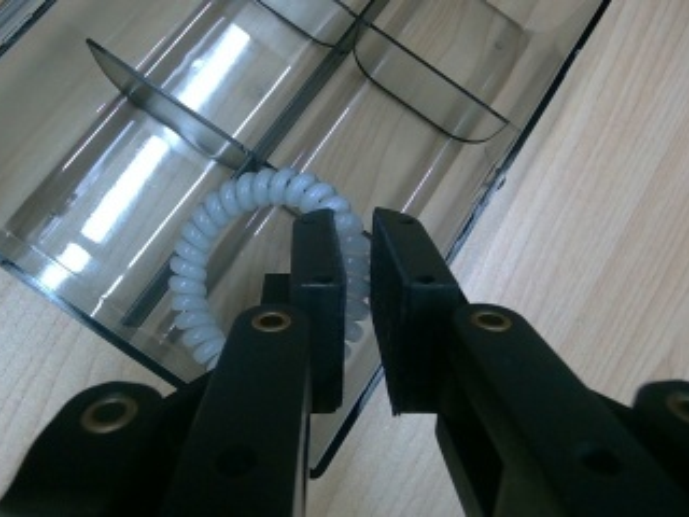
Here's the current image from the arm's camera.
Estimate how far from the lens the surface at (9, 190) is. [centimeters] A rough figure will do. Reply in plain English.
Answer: 14 cm from the camera.
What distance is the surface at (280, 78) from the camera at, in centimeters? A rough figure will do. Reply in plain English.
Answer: Maybe 17 cm.
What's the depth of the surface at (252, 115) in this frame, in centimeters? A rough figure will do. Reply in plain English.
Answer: Around 16 cm.
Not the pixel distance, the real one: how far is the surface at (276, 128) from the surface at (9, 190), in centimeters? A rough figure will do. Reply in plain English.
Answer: Somewhere around 9 cm.
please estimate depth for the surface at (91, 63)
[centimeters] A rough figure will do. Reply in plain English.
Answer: Somewhere near 16 cm.
